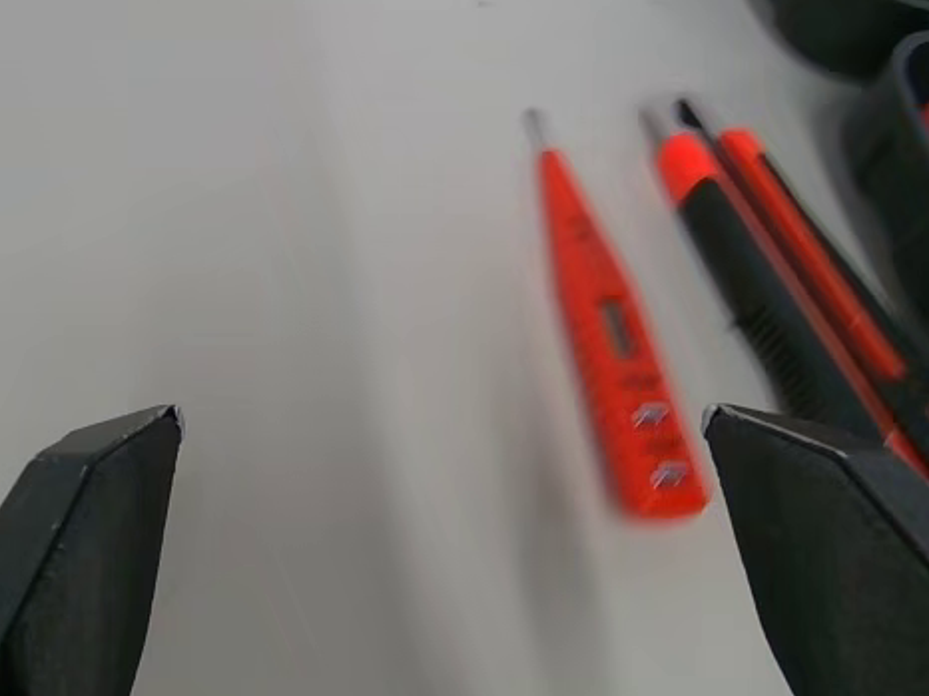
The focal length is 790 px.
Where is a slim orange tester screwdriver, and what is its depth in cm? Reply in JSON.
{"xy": [658, 485], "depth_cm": 16.5}
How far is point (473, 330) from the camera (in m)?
0.181
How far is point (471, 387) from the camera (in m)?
0.173
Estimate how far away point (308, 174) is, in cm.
19.5
